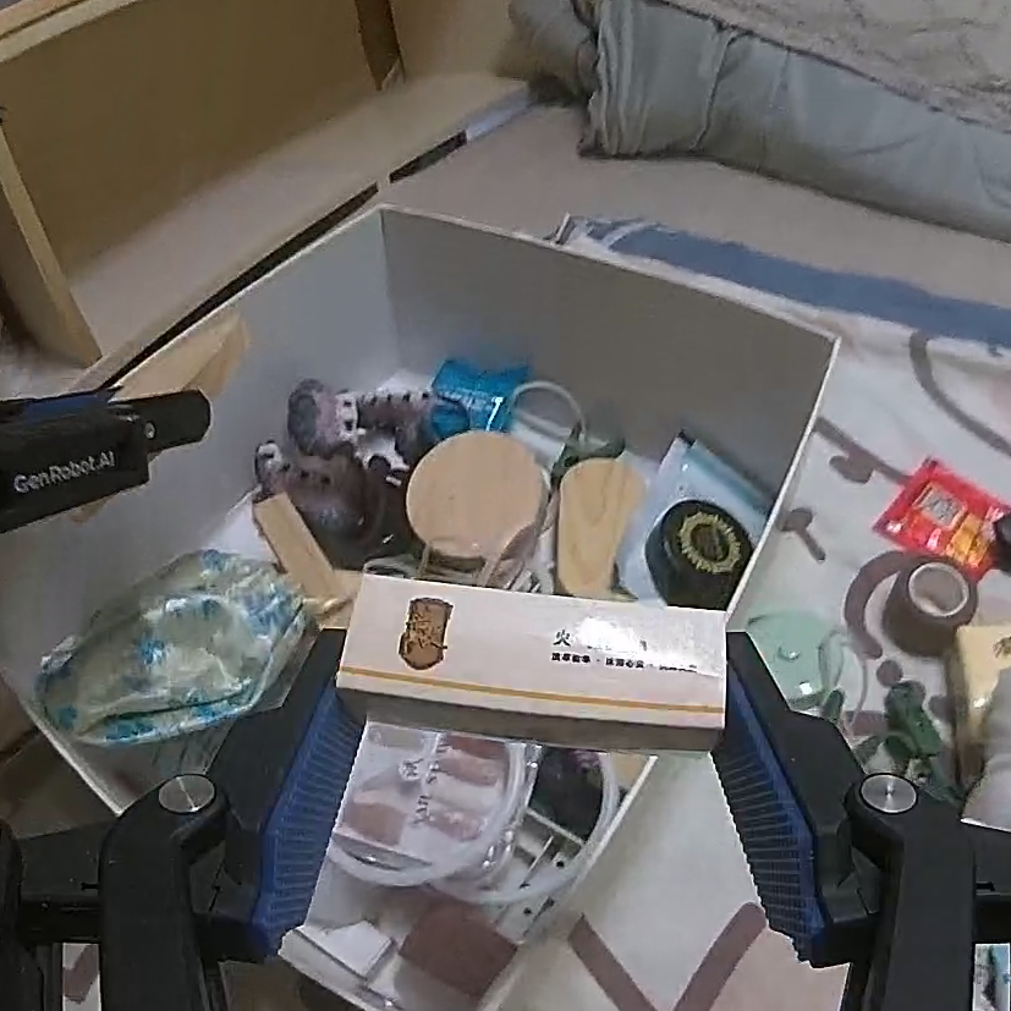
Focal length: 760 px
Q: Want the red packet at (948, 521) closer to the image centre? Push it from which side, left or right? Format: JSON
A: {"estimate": "right"}
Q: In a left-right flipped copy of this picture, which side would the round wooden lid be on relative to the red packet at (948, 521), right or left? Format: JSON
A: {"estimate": "right"}
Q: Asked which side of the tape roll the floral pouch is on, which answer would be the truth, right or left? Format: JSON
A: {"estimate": "left"}
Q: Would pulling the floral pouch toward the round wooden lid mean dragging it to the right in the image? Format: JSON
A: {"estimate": "yes"}
